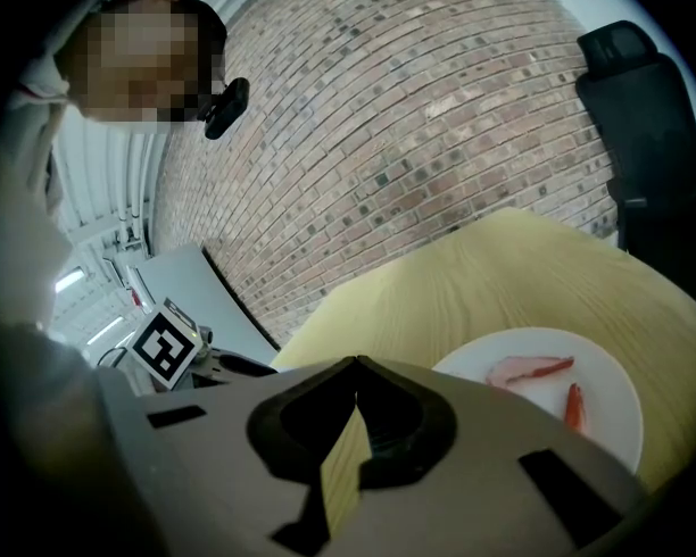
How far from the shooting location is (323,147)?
22.40 inches

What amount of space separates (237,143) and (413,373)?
1.140 m

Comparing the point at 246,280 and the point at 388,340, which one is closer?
the point at 388,340

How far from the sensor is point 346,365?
0.093 m

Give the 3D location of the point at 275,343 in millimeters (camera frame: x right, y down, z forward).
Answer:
(-649, 590, 1441)

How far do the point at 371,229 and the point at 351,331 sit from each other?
48.5 cm

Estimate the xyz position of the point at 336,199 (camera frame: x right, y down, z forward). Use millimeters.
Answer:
(-51, -323, 661)

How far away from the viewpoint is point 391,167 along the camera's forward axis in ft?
1.747

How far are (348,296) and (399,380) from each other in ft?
1.318

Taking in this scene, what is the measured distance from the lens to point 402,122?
1.443 ft

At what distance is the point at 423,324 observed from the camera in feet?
0.665

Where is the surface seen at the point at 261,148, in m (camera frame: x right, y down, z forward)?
(-0.423, -0.614, 0.645)

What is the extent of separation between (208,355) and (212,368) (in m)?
0.035

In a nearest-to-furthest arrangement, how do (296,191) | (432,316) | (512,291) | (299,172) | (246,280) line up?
(512,291) < (432,316) < (299,172) < (296,191) < (246,280)

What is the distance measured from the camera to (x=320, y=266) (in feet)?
2.801

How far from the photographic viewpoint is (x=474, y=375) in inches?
4.06

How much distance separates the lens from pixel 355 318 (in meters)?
0.333

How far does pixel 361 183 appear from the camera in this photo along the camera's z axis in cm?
59.7

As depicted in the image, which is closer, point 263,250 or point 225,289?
point 263,250

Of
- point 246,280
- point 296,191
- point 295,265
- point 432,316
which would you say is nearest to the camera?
point 432,316

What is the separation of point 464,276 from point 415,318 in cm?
10.0

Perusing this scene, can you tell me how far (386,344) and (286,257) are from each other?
0.819 m

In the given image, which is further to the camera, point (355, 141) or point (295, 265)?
point (295, 265)
